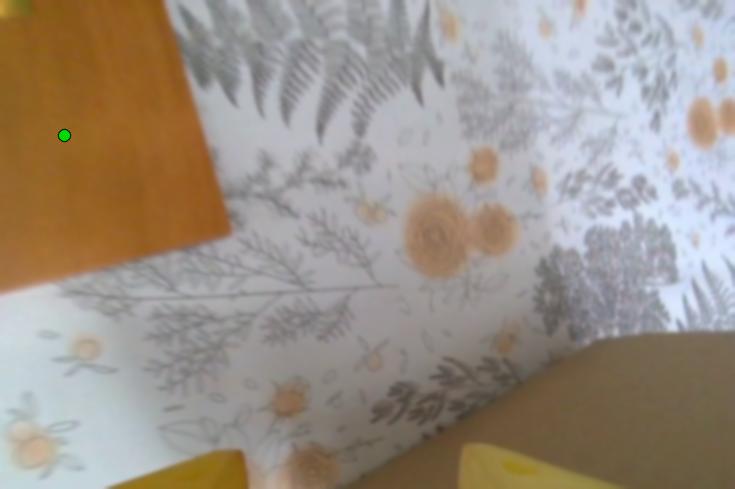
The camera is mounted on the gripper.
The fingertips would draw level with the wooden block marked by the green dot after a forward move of 4.4 inches.
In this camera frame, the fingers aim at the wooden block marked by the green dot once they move up.
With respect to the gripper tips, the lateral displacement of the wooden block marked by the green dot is 4.1 inches left.
